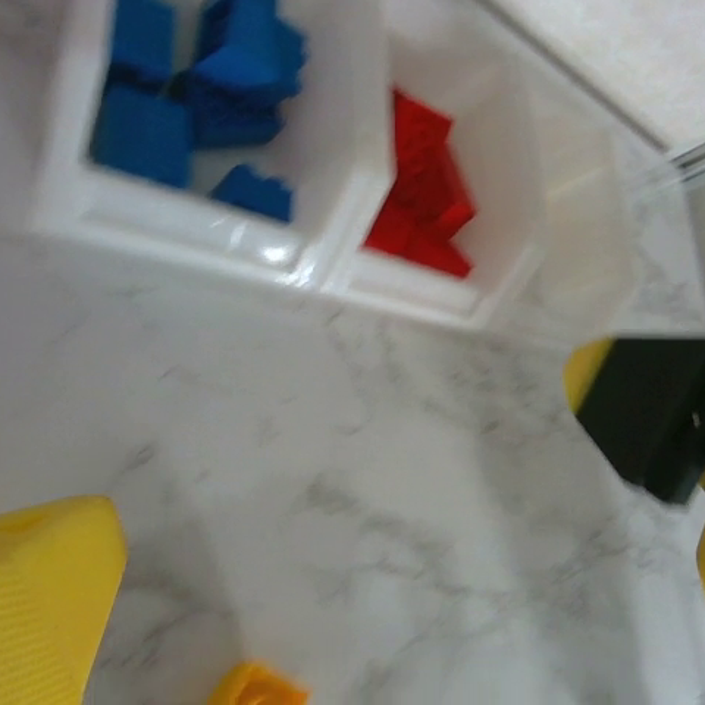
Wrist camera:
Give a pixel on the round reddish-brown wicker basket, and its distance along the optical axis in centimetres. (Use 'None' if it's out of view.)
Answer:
None
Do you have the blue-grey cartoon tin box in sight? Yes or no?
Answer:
No
